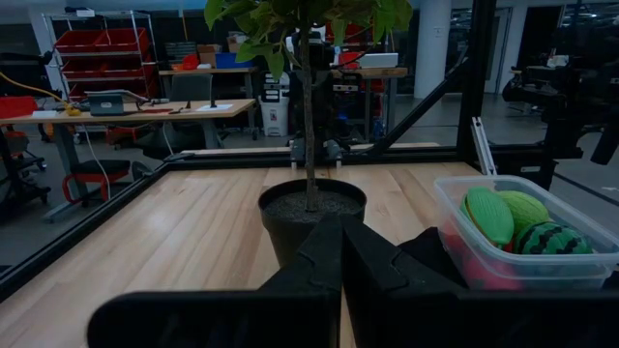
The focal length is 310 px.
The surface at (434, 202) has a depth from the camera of 55.9 centimeters.
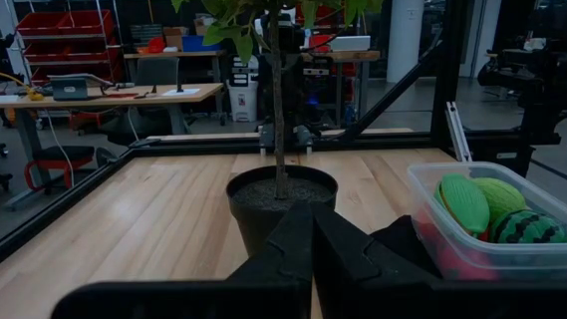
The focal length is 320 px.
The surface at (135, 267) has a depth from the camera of 38.4 centimeters.
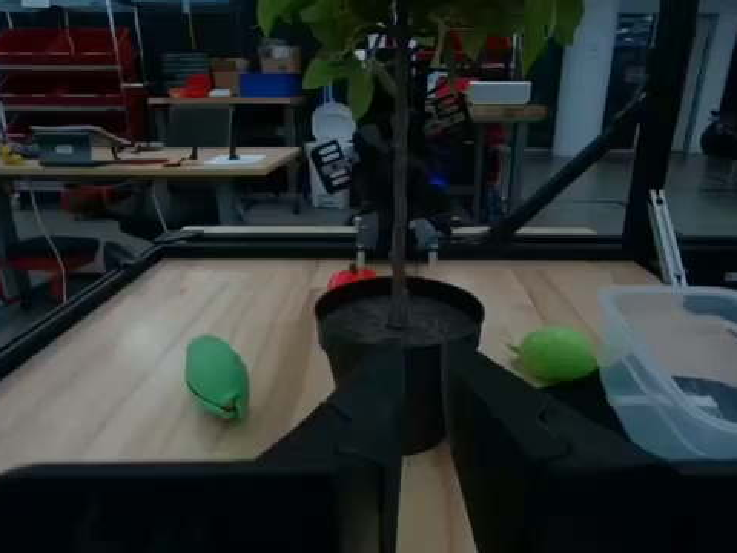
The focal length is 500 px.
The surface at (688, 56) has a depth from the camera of 62.7 centimeters.
